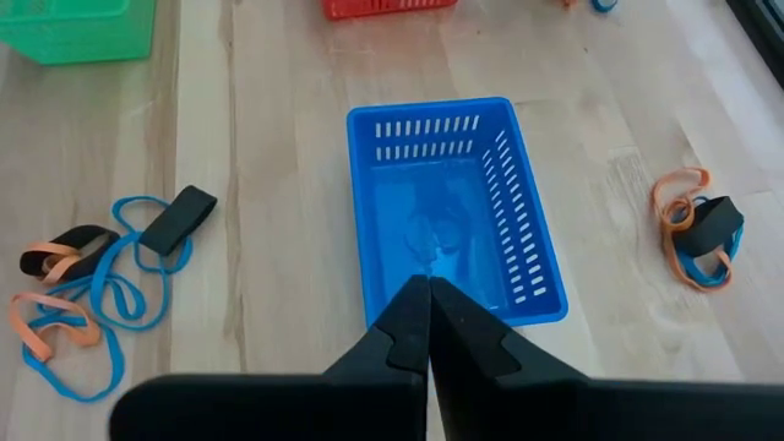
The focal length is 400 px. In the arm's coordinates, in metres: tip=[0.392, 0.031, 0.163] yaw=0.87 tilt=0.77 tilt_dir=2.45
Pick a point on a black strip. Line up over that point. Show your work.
Black strip: pixel (189, 210)
Going straight down, the gripper lands at: (412, 354)
Gap right in the image ≈ -0.153 m
Gap up in the image ≈ 0.092 m
Image right, in the arm's axes = (cos(yaw), sin(yaw)) = (cos(0.87), sin(0.87)) = (0.645, 0.764)
Image up, in the arm's axes = (-sin(yaw), cos(yaw)) = (-0.764, 0.645)
Move = gap right * image right + gap up * image up = -0.153 * (0.645, 0.764) + 0.092 * (-0.764, 0.645) = (-0.169, -0.058) m
Goal = tip + move = (0.392, 0.031) + (-0.169, -0.058) = (0.223, -0.027) m
Distance to move = sqrt((-0.169)^2 + (-0.058)^2) = 0.179 m
Lined up before moving (within 0.02 m)? 0.179 >= 0.02, so no
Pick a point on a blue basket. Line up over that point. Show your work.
Blue basket: pixel (453, 226)
Going straight down, the gripper lands at: (412, 354)
Gap right in the image ≈ 0.033 m
Gap up in the image ≈ 0.092 m
Image right, in the arm's axes = (cos(yaw), sin(yaw)) = (cos(0.87), sin(0.87)) = (0.645, 0.764)
Image up, in the arm's axes = (-sin(yaw), cos(yaw)) = (-0.764, 0.645)
Move = gap right * image right + gap up * image up = 0.033 * (0.645, 0.764) + 0.092 * (-0.764, 0.645) = (-0.049, 0.085) m
Goal = tip + move = (0.392, 0.031) + (-0.049, 0.085) = (0.343, 0.116) m
Distance to move = sqrt((-0.049)^2 + 0.085^2) = 0.098 m
Lined up before moving (within 0.02 m)? 0.098 >= 0.02, so no
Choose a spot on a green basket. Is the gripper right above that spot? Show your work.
Green basket: pixel (61, 31)
Going straight down, the gripper lands at: (412, 354)
Gap right in the image ≈ -0.265 m
Gap up in the image ≈ 0.228 m
Image right, in the arm's axes = (cos(yaw), sin(yaw)) = (cos(0.87), sin(0.87)) = (0.645, 0.764)
Image up, in the arm's axes = (-sin(yaw), cos(yaw)) = (-0.764, 0.645)
Move = gap right * image right + gap up * image up = -0.265 * (0.645, 0.764) + 0.228 * (-0.764, 0.645) = (-0.345, -0.055) m
Goal = tip + move = (0.392, 0.031) + (-0.345, -0.055) = (0.047, -0.024) m
Distance to move = sqrt((-0.345)^2 + (-0.055)^2) = 0.349 m
Lined up (within 0.02 m)? 0.349 >= 0.02, so no
